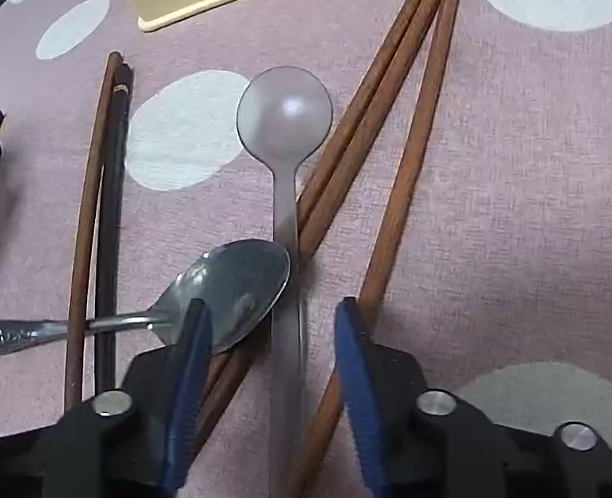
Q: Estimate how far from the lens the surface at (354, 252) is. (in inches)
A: 6.1 inches
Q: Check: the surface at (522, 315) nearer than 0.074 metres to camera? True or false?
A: False
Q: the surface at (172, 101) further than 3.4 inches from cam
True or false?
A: True
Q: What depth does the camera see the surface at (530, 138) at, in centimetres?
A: 15.2 centimetres
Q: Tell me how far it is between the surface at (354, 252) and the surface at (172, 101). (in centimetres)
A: 12.4 centimetres
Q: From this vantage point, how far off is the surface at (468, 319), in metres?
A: 0.133 metres
